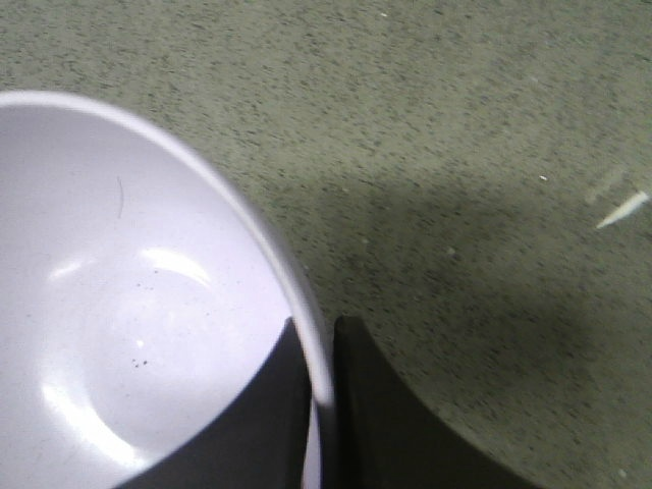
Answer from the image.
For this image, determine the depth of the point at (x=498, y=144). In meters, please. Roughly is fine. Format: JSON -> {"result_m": 0.33}
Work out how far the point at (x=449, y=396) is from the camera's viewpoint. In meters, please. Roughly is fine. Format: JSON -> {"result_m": 0.29}
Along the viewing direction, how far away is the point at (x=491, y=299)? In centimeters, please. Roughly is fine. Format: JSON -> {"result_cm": 30}
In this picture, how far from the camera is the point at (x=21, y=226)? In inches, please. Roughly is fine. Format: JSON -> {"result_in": 6}
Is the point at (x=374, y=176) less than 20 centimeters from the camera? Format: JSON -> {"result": false}
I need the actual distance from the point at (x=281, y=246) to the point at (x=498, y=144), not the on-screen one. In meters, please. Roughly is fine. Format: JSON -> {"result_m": 0.26}
